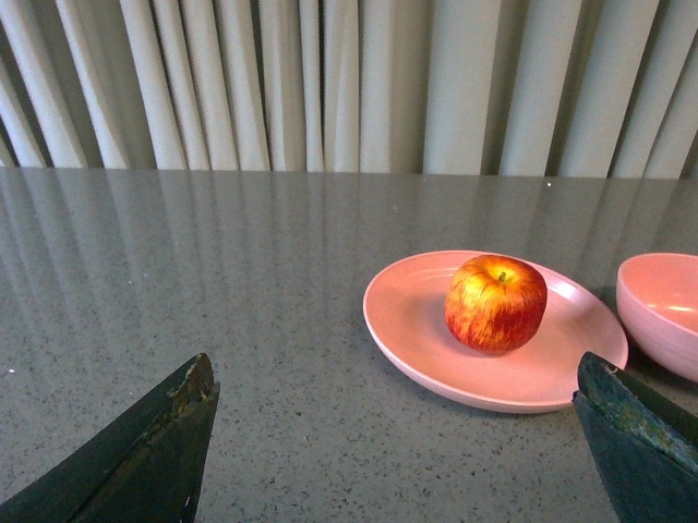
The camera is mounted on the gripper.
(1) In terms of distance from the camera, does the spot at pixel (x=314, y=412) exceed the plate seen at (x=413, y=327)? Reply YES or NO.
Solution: NO
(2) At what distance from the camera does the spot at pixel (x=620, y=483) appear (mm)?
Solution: That's 84 mm.
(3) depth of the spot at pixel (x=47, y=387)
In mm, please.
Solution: The camera is 297 mm from the spot at pixel (x=47, y=387).
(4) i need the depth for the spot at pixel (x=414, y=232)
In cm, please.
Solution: It's 53.0 cm away.
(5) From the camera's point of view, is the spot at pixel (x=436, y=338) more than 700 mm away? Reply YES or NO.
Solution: NO
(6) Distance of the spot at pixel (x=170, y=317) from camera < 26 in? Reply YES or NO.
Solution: YES
